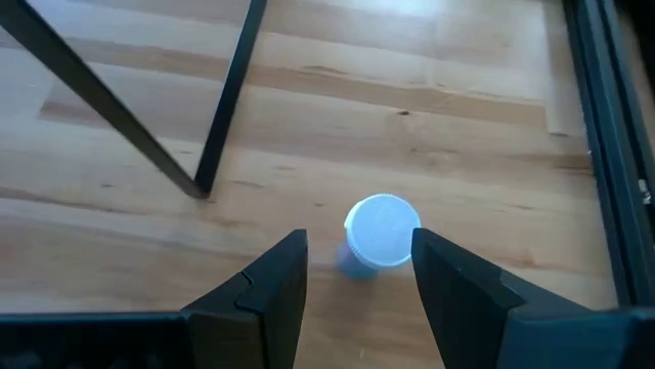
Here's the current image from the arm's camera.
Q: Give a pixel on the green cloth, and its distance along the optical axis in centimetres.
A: This photo doesn't show any green cloth.
